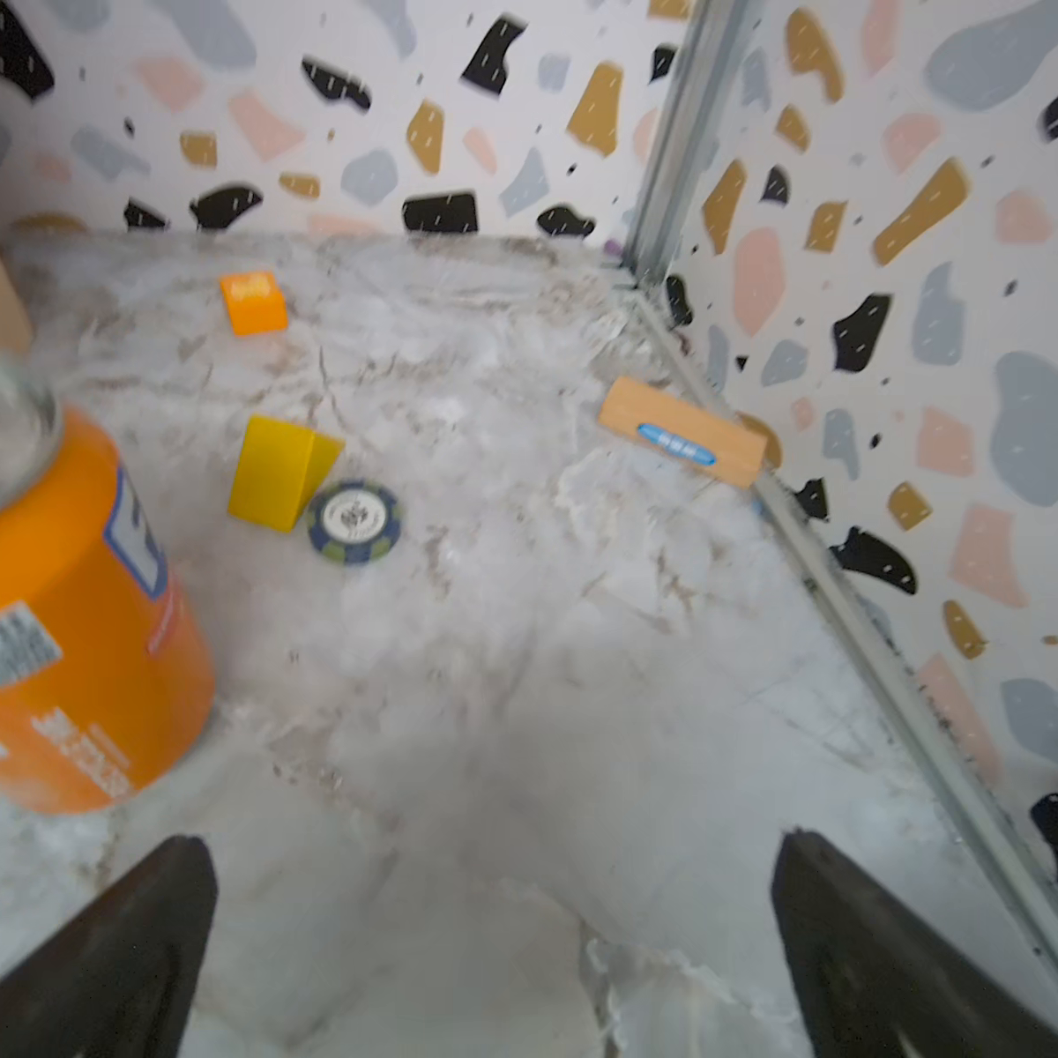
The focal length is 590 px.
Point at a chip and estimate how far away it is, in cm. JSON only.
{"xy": [353, 519], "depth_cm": 25.7}
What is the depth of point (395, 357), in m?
0.34
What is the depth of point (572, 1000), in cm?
17.3
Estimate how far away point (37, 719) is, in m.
0.13
